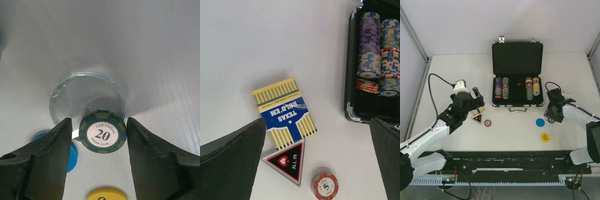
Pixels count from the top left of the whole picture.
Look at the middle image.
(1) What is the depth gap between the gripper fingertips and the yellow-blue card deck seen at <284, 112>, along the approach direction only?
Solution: 7.2 cm forward.
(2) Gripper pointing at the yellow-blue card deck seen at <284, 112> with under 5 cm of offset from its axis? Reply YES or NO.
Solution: NO
